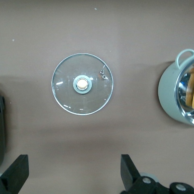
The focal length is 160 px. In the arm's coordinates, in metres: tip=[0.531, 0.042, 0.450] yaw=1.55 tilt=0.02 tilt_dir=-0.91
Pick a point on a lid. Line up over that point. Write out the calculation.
Lid: at (81, 84)
Spot straight below the gripper: (84, 102)
Offset right in the picture ≈ -0.007 m
Offset up in the picture ≈ 0.072 m
Picture right, in the arm's axes = (cos(yaw), sin(yaw)) = (cos(1.55), sin(1.55)) = (0.021, 1.000)
Picture up, in the arm's axes = (-sin(yaw), cos(yaw)) = (-1.000, 0.021)
Move = offset right × picture right + offset up × picture up = -0.007 × (0.021, 1.000) + 0.072 × (-1.000, 0.021) = (-0.072, -0.005) m
Target = tip + move = (0.531, 0.042) + (-0.072, -0.005) = (0.459, 0.037) m
Distance to move = √((-0.072)² + (-0.005)²) = 0.072 m
Already lined up (within 0.02 m)? 0.072 ≥ 0.02, so no
